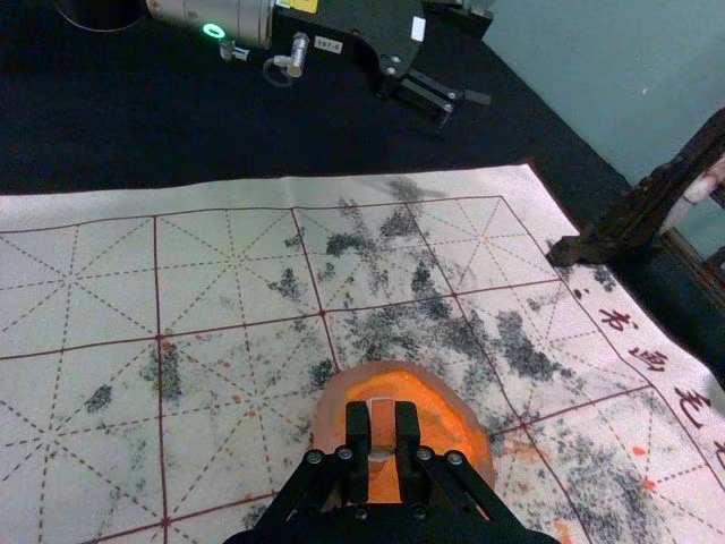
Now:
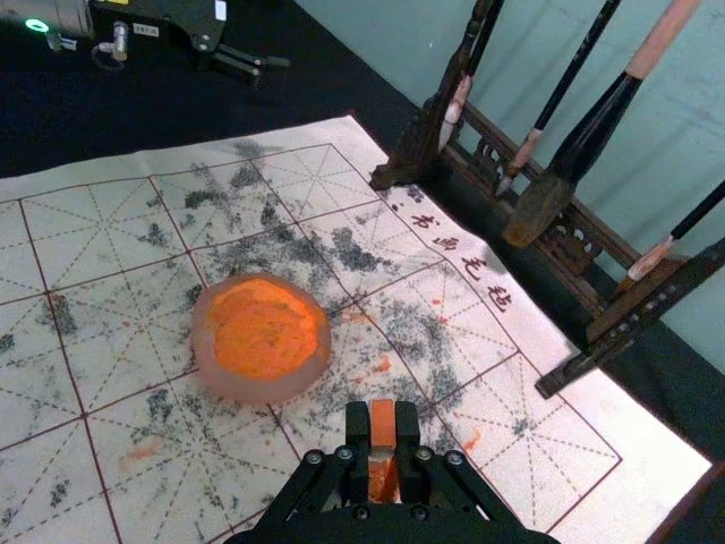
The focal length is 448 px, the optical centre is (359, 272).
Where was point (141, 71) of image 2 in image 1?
[302, 87]
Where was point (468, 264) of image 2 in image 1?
[684, 399]
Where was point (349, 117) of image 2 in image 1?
[526, 166]
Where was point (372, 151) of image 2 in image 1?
[551, 213]
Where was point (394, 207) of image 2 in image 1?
[577, 294]
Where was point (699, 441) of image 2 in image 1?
out of view
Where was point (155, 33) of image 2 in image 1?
[338, 49]
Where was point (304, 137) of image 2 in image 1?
[470, 184]
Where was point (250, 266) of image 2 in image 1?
[393, 346]
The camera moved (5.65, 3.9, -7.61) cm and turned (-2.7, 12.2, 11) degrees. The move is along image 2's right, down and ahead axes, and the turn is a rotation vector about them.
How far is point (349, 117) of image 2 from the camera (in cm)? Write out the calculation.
In image 1: (526, 166)
Lens distortion: small
Without the rotation = (526, 166) rotated by (2.7, -12.2, -11) degrees = (402, 129)
Shift in x = 402 - 349 = 53 px
Pixels from centre = 402 - 359 = 43 px
Depth = (focal length · move right - pixels from centre · move ahead) / shift = (448 · 5.65 - 43 · (-7.61)) / 53 = (2531.2 - (-327.23)) / 53 = 2858.43 / 53 = 53.9 cm
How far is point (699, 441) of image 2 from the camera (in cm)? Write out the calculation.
In image 1: out of view, so can't triangulate
Estimated depth ≈ 33.4 cm
